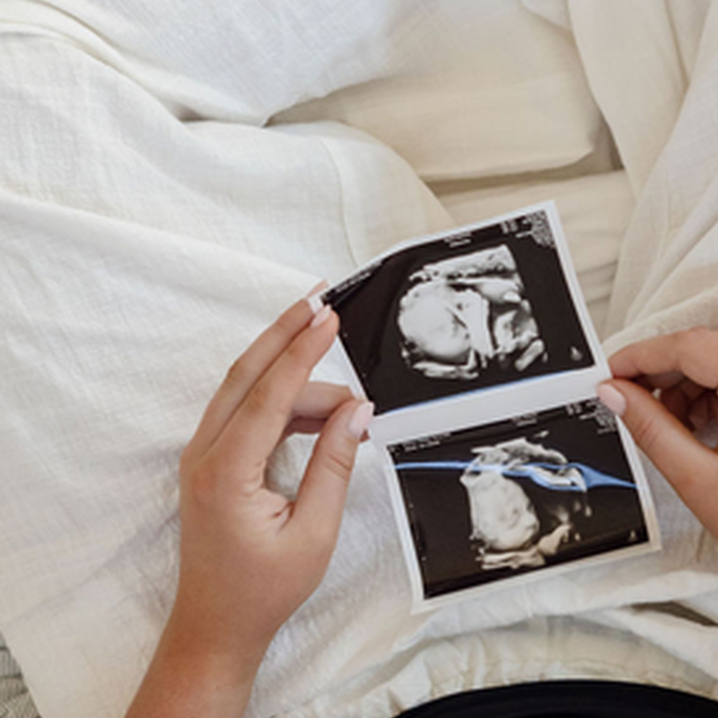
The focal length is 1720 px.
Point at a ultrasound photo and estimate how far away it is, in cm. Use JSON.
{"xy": [461, 314], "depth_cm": 73.9}
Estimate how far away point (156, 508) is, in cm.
75.5
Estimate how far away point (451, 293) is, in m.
0.741
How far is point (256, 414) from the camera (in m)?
0.700
